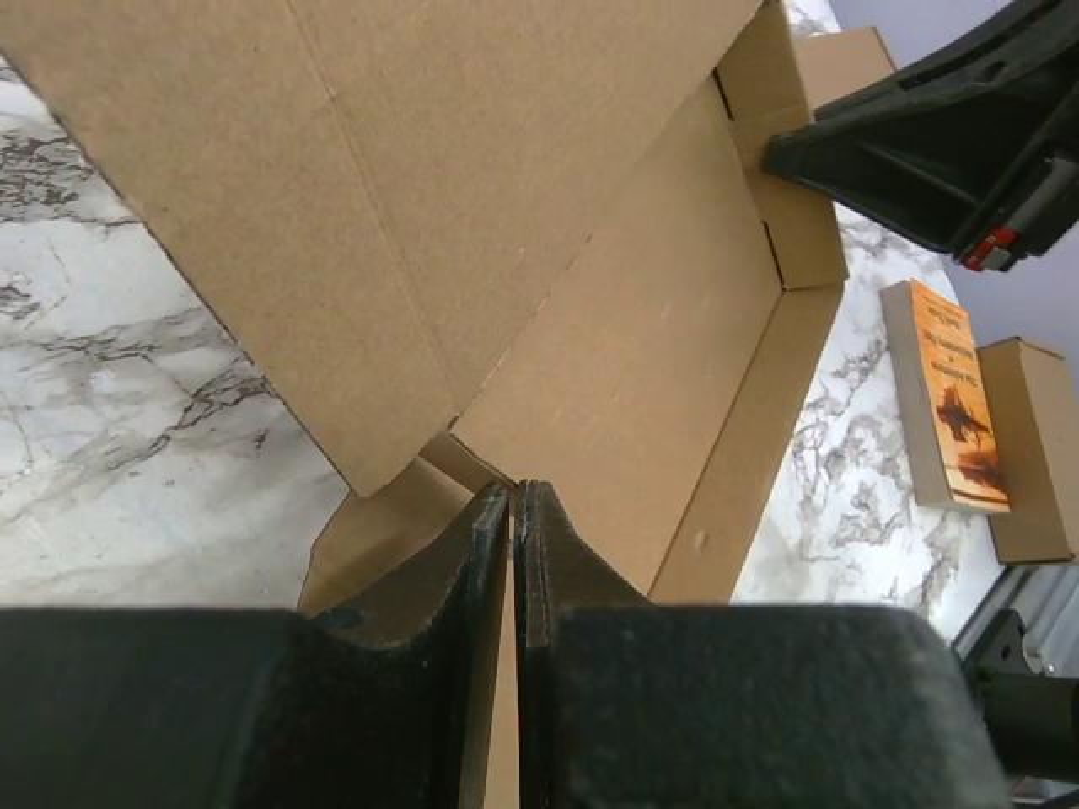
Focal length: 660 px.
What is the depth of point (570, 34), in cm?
13.9
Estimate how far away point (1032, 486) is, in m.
0.513
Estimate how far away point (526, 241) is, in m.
0.140
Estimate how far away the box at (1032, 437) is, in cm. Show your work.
Actual span ≈ 18.1 cm
Edges: (1025, 340), (1041, 562)
Span in the image = √((1041 - 1025)² + (562 - 340)²) = 223 px
Depth = focal length × actual span / span in the image = 660 × 18.1 / 223 = 53.6 cm
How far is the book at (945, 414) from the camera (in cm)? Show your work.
Actual span ≈ 17.9 cm
Edges: (920, 284), (963, 509)
Span in the image = √((963 - 920)² + (509 - 284)²) = 229 px
Depth = focal length × actual span / span in the image = 660 × 17.9 / 229 = 51.6 cm
